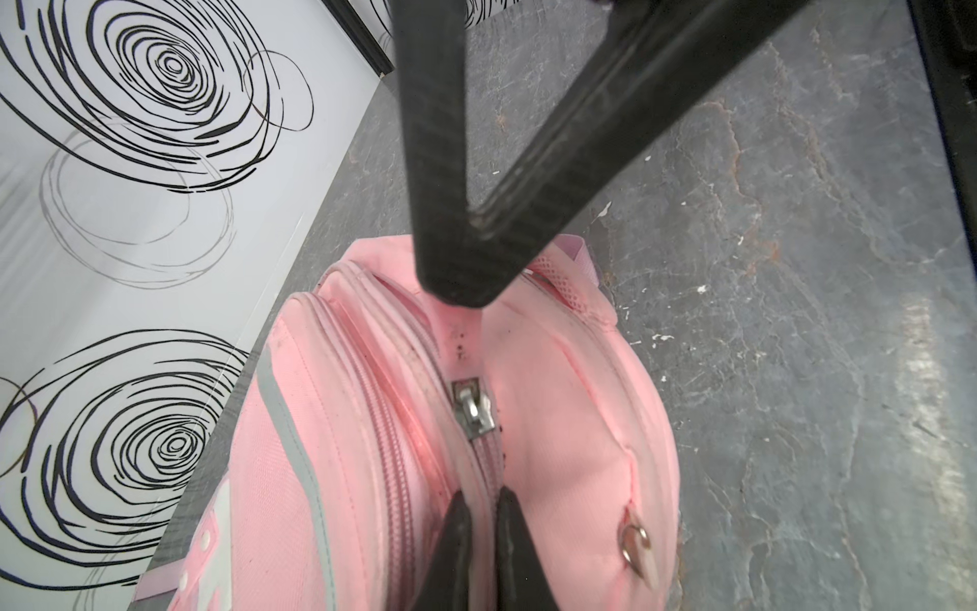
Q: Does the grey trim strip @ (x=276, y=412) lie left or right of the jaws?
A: From what I can see, left.
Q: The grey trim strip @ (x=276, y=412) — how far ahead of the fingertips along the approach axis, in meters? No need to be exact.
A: Something like 0.05 m.
